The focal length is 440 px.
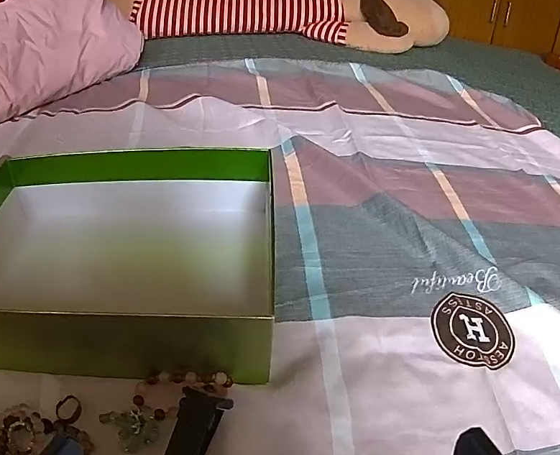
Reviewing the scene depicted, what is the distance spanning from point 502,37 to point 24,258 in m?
1.619

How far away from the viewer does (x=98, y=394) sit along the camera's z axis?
0.910ft

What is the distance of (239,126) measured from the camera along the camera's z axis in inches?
23.46

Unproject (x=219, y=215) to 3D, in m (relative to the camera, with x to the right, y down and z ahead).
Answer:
(-0.060, -0.013, 0.441)

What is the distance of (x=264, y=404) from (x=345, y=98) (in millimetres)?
566

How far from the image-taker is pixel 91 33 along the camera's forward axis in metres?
0.698

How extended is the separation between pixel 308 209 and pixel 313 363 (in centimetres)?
19.0

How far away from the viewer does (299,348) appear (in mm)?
321

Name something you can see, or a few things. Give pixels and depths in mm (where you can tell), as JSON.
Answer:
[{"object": "striped bedspread", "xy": [421, 415], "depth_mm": 282}, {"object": "empty green box", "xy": [106, 343], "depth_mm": 261}, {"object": "green pendant", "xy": [142, 415], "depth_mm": 268}, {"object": "bead bracelet", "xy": [20, 427]}]

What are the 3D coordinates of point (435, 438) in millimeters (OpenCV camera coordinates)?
(109, 141, 267)

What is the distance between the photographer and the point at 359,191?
0.476 metres

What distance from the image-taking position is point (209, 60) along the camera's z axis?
86.1 centimetres

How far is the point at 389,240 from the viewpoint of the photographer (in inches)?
16.95

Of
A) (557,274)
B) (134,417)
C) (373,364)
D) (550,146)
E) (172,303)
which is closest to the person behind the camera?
(134,417)

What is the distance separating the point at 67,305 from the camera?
1.116 ft

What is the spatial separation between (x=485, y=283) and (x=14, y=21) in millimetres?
843

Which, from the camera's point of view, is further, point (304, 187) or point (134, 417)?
point (304, 187)

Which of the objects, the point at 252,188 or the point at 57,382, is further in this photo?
the point at 252,188
